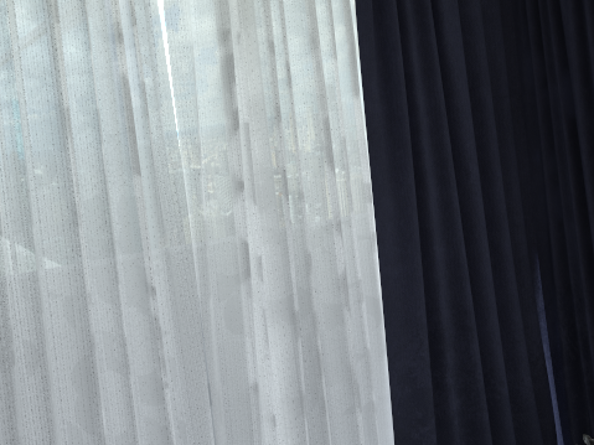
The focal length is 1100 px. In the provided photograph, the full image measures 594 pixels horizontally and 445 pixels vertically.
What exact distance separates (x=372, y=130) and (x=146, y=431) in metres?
1.44

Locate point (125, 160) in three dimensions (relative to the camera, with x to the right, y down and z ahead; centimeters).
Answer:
(-49, -18, 311)

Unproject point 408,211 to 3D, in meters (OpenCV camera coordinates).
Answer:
(0.42, -0.04, 4.12)

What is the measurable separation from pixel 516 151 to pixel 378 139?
1046 millimetres

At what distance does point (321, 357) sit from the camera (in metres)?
3.74

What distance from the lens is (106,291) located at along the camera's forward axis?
3.07 m

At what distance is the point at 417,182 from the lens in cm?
423

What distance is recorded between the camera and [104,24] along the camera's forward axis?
3.09 meters

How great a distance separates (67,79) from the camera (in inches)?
120

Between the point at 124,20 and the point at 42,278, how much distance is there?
0.79 metres

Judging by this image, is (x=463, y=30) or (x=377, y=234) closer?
(x=377, y=234)

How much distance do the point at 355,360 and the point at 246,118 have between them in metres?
0.94

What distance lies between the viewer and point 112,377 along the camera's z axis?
121 inches

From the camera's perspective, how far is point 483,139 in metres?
4.59

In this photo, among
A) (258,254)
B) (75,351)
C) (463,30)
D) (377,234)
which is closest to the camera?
(75,351)

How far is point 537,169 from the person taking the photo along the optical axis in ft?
15.9

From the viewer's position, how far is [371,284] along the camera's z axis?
4005 millimetres

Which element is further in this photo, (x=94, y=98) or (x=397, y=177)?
(x=397, y=177)

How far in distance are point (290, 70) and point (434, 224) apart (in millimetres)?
901

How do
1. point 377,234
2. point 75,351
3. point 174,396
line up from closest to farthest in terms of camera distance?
1. point 75,351
2. point 174,396
3. point 377,234

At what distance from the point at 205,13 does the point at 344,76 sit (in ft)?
2.35

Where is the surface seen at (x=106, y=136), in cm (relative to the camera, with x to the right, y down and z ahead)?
(-55, -25, 312)

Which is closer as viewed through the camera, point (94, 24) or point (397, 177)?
point (94, 24)
